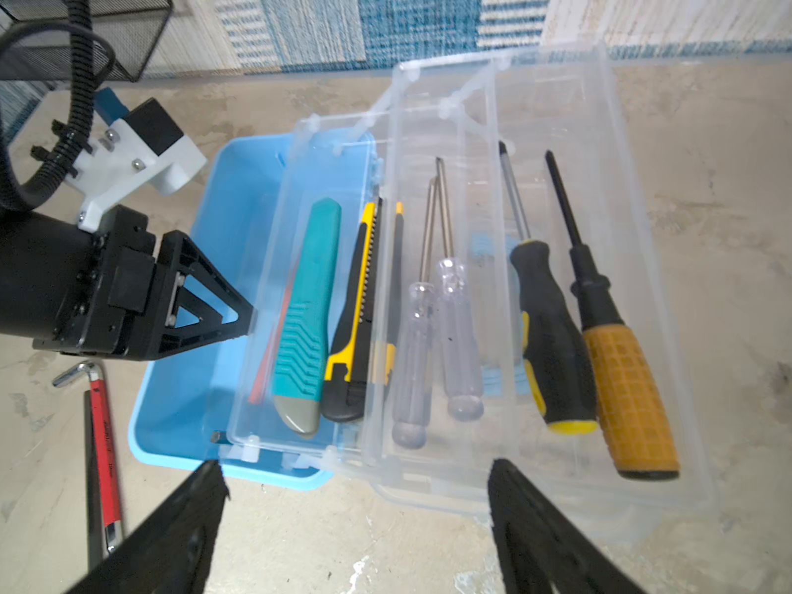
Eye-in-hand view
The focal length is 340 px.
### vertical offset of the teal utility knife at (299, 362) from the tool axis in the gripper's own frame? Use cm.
4.0 cm down

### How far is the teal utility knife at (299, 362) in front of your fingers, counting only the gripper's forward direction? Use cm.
~10.4 cm

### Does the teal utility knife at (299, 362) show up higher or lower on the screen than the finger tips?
higher

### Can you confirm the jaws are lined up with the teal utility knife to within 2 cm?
no

